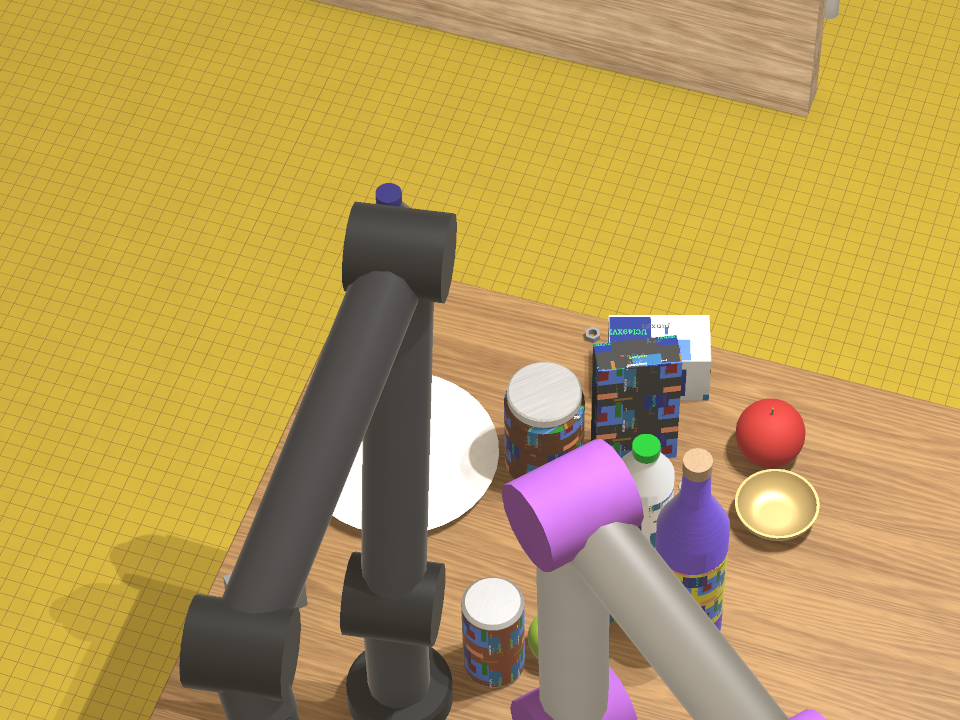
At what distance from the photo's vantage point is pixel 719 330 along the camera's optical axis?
4.451 metres

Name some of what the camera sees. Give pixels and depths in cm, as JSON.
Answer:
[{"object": "bowl", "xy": [777, 504], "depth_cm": 333.3}, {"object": "can", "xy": [493, 631], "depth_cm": 310.7}]

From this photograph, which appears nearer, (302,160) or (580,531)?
(580,531)

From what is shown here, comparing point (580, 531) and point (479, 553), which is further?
point (479, 553)

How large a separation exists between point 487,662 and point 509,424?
0.281m

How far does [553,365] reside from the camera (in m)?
3.295

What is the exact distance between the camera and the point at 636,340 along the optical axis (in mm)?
3258

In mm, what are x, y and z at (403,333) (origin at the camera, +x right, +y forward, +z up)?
(-71, 2763, 24)

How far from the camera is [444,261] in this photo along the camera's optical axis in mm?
2752

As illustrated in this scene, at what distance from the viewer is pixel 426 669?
3122 millimetres

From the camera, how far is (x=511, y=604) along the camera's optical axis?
10.231 feet

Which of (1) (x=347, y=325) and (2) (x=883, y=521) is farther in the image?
(2) (x=883, y=521)

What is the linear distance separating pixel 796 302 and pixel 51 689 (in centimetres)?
124.8

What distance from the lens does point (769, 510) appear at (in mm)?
3329

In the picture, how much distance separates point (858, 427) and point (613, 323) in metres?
0.302

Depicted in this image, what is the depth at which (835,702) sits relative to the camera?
10.439 feet

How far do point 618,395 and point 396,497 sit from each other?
435mm

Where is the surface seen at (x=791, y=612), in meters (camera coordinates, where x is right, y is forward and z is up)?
(0.338, 3.251, -0.274)
